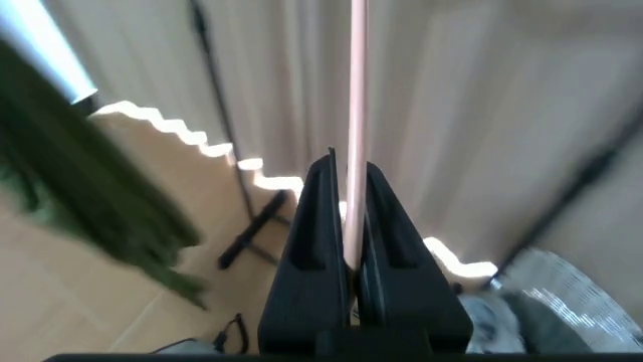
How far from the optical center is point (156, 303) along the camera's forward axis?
1097 millimetres

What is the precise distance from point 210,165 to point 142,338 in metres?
0.674

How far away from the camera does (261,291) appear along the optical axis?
3.592ft

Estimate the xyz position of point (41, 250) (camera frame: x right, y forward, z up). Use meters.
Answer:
(-1.068, 1.237, -0.266)

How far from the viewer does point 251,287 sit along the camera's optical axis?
1.100m

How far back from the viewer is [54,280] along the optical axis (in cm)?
116.8

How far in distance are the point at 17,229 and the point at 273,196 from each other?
1.043 metres

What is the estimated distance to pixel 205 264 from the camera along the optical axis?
1157 mm

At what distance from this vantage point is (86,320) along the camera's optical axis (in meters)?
1.080

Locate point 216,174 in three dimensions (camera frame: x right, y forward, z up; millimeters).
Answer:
(-428, 1351, 29)

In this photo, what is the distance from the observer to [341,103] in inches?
33.12

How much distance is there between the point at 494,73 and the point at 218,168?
1.078 metres

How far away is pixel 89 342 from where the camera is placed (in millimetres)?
1039

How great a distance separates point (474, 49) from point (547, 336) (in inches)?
24.54

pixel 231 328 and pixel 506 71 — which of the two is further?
pixel 231 328

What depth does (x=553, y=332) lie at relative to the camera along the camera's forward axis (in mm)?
691

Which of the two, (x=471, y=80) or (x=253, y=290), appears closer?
(x=471, y=80)

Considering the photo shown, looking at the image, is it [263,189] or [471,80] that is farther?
[263,189]

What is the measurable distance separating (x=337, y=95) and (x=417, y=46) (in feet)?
0.781

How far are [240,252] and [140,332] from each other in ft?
1.303

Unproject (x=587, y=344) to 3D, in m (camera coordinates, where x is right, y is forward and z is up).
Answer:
(0.520, 0.631, -0.318)
